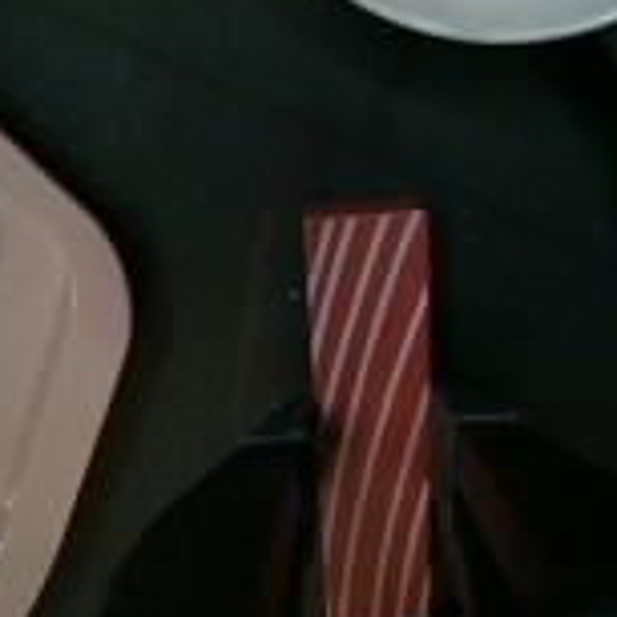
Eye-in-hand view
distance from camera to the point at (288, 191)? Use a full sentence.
From the lens, the point at (288, 191) is about 13.9 cm away.
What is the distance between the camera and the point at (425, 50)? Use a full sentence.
Measured from the camera, the point at (425, 50) is 12.9 cm away.
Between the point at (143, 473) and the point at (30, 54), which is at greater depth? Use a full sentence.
Looking at the point at (143, 473) and the point at (30, 54), the one further back is the point at (143, 473).
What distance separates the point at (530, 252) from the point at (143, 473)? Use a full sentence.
The estimated distance from the point at (143, 473) to the point at (530, 252) is 10.2 cm.
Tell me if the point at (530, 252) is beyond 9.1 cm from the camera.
Yes.
